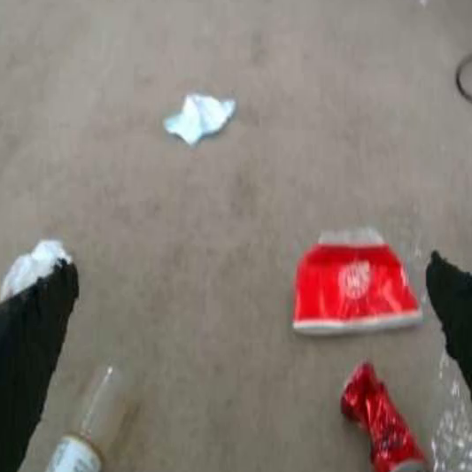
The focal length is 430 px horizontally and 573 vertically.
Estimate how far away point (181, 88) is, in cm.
100.4
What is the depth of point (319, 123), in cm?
85.8
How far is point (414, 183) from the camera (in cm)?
72.1
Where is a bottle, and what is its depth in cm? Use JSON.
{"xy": [75, 466], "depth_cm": 45.7}
